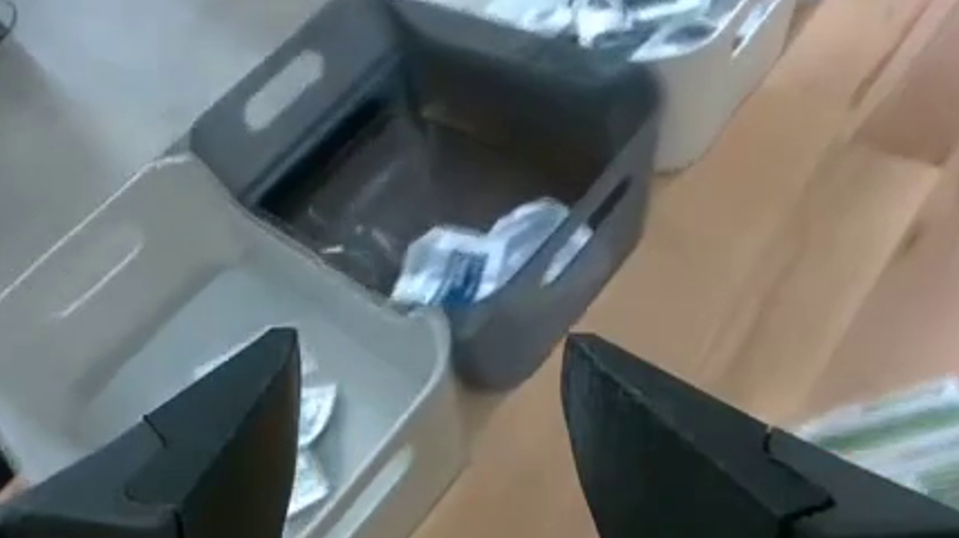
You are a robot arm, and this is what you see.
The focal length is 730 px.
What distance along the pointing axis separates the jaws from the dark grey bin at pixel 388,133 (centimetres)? Looks like 33.6 centimetres.
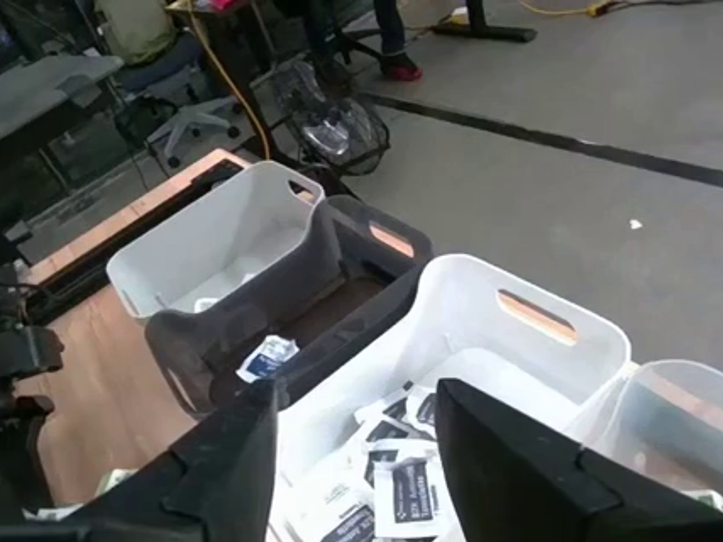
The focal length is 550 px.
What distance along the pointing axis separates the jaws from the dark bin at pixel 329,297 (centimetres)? Looks like 36.6 centimetres.
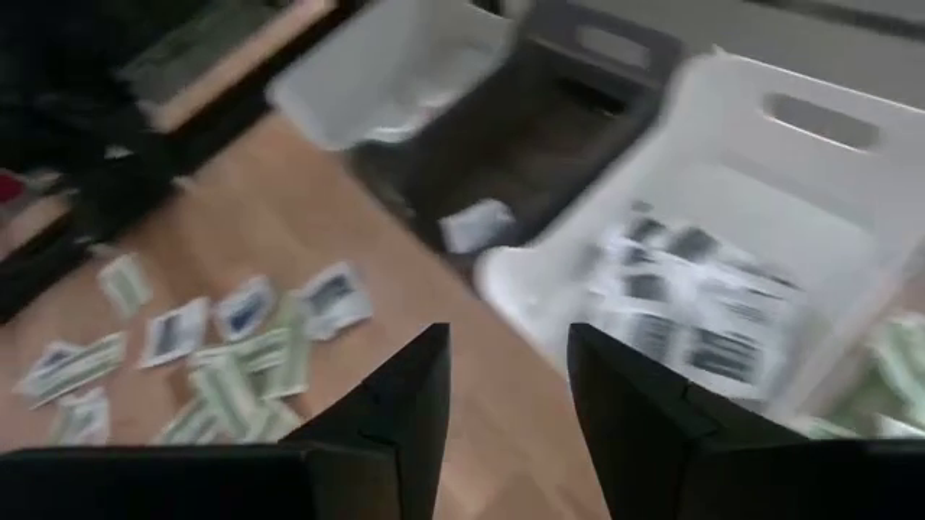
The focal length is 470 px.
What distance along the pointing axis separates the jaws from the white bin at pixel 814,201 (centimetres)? Looks like 17.3 centimetres.
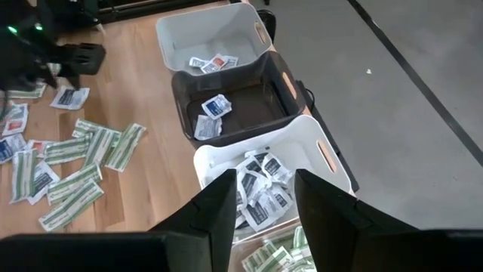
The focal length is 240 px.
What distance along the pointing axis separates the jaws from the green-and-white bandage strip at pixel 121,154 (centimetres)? Looks like 28.3 centimetres.
